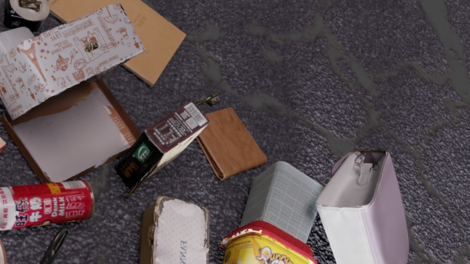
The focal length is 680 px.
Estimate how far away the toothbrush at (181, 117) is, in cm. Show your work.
Edges: (150, 139), (217, 95)
Real span across the view ~ 12.6 cm
Span in the image = sqrt((217 - 150)**2 + (139 - 95)**2) = 80 px
Distance = focal length * real span / span in the image = 680 * 12.6 / 80 = 107.1 cm
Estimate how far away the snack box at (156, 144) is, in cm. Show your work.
Edges: (119, 177), (200, 111)
Real span across the view ~ 14.8 cm
Span in the image = sqrt((200 - 119)**2 + (177 - 111)**2) = 104 px
Distance = focal length * real span / span in the image = 680 * 14.8 / 104 = 96.8 cm
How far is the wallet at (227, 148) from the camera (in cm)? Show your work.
Edges: (211, 112), (244, 171)
Real span across the view ~ 10.8 cm
Span in the image = sqrt((244 - 211)**2 + (171 - 112)**2) = 68 px
Distance = focal length * real span / span in the image = 680 * 10.8 / 68 = 108.0 cm
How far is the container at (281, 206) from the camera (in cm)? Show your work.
Edges: (240, 224), (322, 186)
Real span across the view ~ 13.5 cm
Span in the image = sqrt((322 - 240)**2 + (224 - 186)**2) = 90 px
Distance = focal length * real span / span in the image = 680 * 13.5 / 90 = 102.0 cm
